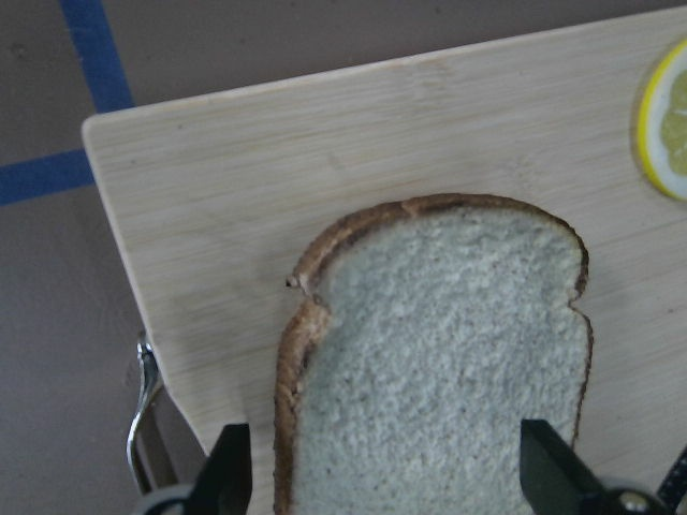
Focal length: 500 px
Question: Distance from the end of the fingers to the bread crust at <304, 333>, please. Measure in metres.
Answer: 0.048 metres

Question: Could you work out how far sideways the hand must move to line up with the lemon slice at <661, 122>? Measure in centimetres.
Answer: right: 9.5 centimetres

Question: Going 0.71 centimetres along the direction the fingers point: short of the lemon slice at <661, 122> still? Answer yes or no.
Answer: yes

